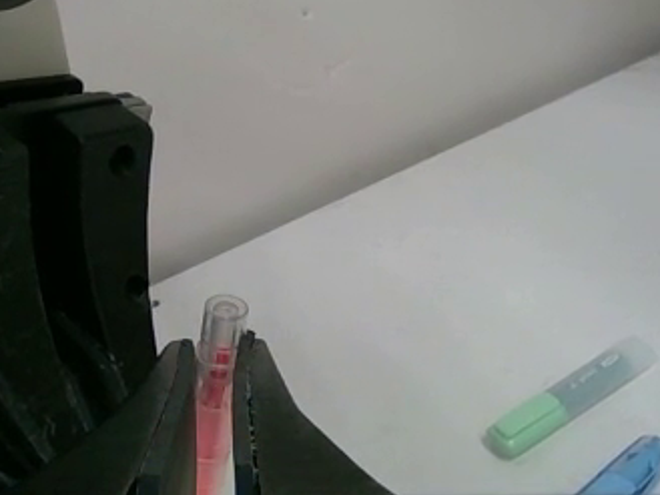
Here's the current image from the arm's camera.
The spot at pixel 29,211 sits 16.1 cm from the camera.
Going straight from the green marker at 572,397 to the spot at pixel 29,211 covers 40.7 cm.
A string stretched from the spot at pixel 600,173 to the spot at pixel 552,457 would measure 30.0 cm.
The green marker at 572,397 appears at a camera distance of 49.6 cm.
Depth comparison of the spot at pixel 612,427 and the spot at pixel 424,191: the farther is the spot at pixel 424,191.
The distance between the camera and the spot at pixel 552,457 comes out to 47.4 cm.
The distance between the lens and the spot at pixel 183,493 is 9.8 cm.
